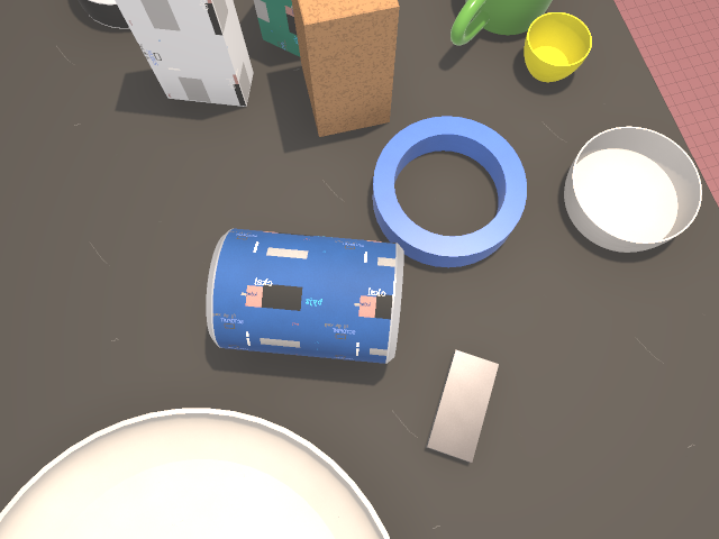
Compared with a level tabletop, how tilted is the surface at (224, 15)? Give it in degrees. Approximately 90 degrees
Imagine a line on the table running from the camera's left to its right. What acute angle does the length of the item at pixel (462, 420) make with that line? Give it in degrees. Approximately 71 degrees
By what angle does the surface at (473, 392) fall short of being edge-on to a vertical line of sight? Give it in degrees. Approximately 90 degrees
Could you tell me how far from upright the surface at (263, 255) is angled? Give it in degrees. Approximately 70 degrees
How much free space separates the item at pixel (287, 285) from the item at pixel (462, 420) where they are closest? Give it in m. Approximately 0.039 meters
